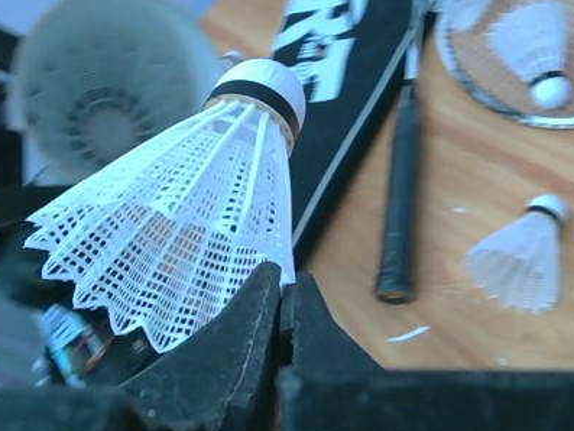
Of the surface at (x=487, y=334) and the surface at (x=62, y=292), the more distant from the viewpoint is the surface at (x=62, y=292).
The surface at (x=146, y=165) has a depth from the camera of 15.8 cm.
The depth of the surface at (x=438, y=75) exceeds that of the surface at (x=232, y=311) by 45.2 cm.
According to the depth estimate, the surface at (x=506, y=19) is 47.3 cm from the camera.
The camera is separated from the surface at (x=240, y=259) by 15.6 cm.
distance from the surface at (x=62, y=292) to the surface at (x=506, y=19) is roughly 43.9 cm
